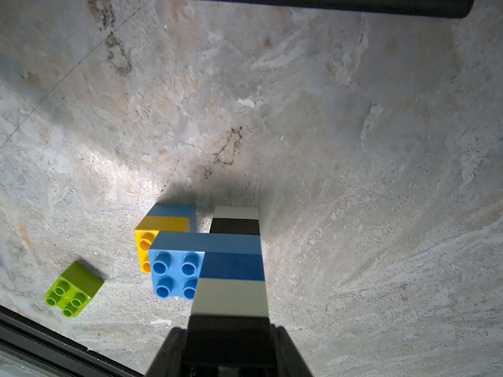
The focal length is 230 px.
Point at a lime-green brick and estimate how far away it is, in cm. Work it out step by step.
Position in the image: (73, 291)
Opposite edges: (57, 279), (88, 302)
Apparent size = √((88 - 57)² + (302 - 279)²) = 39 px
Real size ≈ 3.2 cm
Distance from the camera = focal length · real size / apparent size = 230 · 3.2 / 39 = 18.9 cm
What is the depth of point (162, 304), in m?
0.231
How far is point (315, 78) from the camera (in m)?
0.146
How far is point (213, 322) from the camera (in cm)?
8.0
